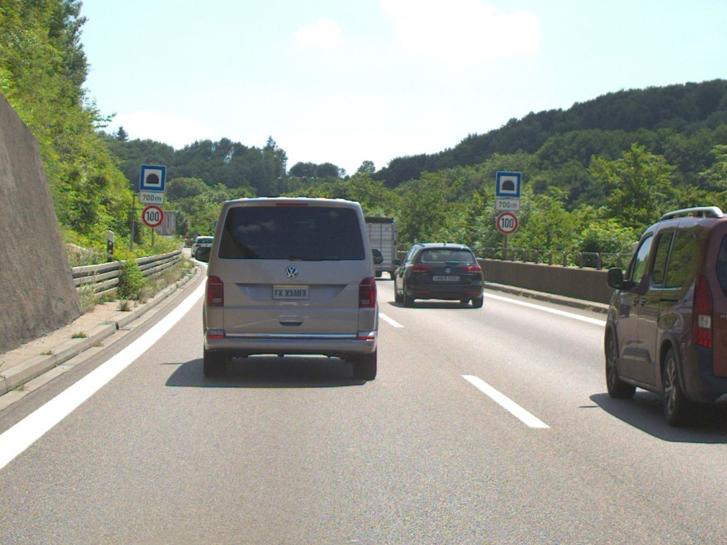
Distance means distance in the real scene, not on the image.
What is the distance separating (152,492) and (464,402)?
23.0 feet

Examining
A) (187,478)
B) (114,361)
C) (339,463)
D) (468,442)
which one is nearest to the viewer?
(187,478)

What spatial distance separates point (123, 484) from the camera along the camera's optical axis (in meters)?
11.7

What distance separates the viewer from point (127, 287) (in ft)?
129

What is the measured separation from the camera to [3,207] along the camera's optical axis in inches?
963

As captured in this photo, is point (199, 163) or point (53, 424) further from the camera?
point (199, 163)

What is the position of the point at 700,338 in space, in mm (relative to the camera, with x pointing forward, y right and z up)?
(15302, 2635, -512)

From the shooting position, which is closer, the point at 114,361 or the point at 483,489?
the point at 483,489

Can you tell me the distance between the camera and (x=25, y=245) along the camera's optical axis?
25.4 m

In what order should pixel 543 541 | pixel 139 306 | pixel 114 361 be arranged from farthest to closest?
pixel 139 306, pixel 114 361, pixel 543 541

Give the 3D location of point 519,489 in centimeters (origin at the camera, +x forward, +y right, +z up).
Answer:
(1180, 94, -131)

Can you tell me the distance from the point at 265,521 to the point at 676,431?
6.36m

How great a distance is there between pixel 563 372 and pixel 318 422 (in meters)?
7.32

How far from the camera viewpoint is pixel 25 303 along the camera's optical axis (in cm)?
2407

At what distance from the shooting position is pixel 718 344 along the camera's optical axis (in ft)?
49.6

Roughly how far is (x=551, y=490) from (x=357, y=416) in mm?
4786

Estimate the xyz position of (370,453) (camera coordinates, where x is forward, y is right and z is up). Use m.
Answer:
(13.61, 0.05, -1.26)

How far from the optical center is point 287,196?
19.7 meters

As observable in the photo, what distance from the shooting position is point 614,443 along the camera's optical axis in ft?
48.4

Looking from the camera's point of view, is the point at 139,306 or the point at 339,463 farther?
the point at 139,306

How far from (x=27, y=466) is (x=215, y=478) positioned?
1.30 meters

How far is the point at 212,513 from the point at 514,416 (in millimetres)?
6574

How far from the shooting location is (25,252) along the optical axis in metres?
25.2
